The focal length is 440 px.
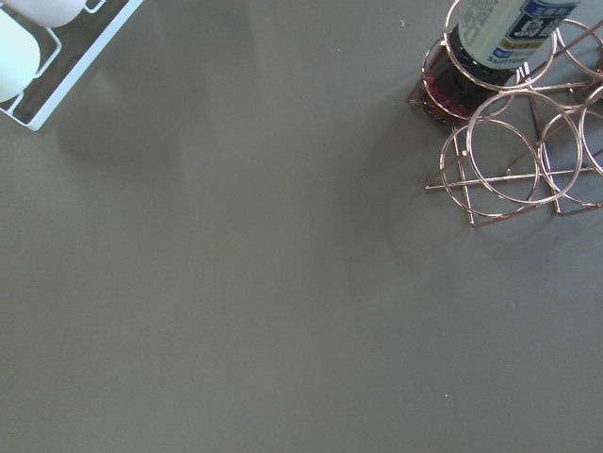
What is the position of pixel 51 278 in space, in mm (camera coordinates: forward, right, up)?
(406, -232, -46)

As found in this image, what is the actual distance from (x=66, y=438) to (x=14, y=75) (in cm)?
30.9

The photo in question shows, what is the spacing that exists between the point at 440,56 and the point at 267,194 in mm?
194

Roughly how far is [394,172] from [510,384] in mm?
227

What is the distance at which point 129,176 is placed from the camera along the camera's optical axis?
42.1cm

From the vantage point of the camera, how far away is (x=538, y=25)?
0.929 ft

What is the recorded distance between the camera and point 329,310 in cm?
41.1

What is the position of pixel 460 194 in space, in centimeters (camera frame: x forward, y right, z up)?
(43.2, 15.6, 3.4)

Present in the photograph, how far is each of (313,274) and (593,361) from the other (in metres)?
0.278

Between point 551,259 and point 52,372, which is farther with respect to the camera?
point 551,259

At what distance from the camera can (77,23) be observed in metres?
0.435

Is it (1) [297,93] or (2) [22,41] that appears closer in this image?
(2) [22,41]

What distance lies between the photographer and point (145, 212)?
1.368ft

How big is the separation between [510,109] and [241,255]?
1.009ft

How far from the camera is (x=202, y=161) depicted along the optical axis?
426mm

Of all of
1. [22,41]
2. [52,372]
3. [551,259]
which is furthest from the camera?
[551,259]

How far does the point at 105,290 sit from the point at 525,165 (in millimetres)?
423

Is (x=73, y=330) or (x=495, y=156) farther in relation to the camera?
(x=495, y=156)

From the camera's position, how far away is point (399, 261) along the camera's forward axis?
0.420 m

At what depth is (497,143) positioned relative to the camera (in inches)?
17.31

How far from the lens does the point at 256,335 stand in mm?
406

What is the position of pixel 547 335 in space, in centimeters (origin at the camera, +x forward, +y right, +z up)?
(41.5, 23.3, -10.1)

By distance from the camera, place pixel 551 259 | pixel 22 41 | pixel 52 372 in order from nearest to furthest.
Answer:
pixel 22 41 < pixel 52 372 < pixel 551 259
